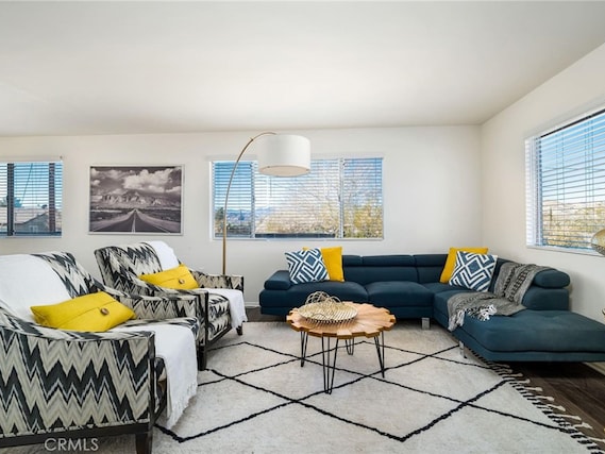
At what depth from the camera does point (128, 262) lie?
2.73 metres

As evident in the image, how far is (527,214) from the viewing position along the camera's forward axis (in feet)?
11.0

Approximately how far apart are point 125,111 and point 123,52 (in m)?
1.46

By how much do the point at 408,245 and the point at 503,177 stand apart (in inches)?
57.6

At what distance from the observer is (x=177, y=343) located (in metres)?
1.87

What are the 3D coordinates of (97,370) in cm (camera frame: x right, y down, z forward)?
(-93, 65, 147)

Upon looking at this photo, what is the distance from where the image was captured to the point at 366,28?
7.42 ft

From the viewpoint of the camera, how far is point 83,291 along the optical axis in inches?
85.8

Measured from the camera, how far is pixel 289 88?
326cm

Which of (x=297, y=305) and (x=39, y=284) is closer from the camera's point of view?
(x=39, y=284)

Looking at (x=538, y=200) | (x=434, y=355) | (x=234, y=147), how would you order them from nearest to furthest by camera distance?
1. (x=434, y=355)
2. (x=538, y=200)
3. (x=234, y=147)

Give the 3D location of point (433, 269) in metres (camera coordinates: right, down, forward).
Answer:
(1.72, 0.56, 4.05)

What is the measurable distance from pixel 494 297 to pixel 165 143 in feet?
15.7

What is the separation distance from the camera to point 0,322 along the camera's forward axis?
147 centimetres

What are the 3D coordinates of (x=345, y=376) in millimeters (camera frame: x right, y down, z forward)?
(322, 1119, 2338)

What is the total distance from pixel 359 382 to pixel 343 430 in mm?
561

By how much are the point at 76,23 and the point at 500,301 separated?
4.05 metres

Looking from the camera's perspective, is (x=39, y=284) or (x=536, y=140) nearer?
(x=39, y=284)

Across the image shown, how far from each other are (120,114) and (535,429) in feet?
16.2

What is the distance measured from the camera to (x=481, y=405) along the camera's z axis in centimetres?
192

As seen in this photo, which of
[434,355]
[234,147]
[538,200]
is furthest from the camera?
[234,147]

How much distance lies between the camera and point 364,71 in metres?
2.87

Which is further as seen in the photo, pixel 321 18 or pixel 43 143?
pixel 43 143
